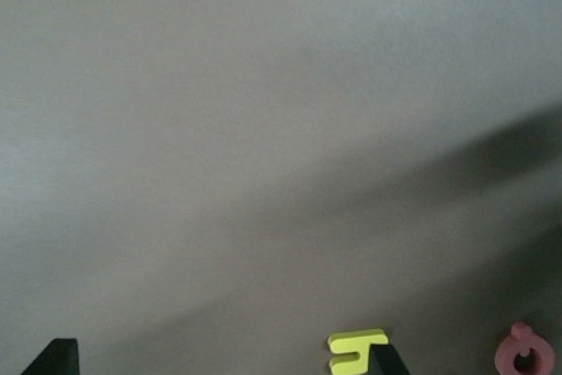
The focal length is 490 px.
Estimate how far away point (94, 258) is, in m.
0.27
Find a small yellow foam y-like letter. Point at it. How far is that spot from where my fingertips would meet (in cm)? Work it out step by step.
Where the fingertips would meet: at (224, 367), depth ≈ 16.4 cm
Small yellow foam y-like letter: at (350, 346), depth ≈ 28.2 cm
Forward = object depth - fingertip depth = 28.2 - 16.4 = 11.8 cm
Right of the fingertips ≈ 6.5 cm
Down from the fingertips ≈ 3.3 cm
Total distance = sqrt(forward^2 + right^2 + down^2) = sqrt(11.8^2 + 6.5^2 + 3.3^2) = 13.9 cm
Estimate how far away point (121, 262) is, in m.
0.27
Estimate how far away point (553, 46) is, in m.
0.27
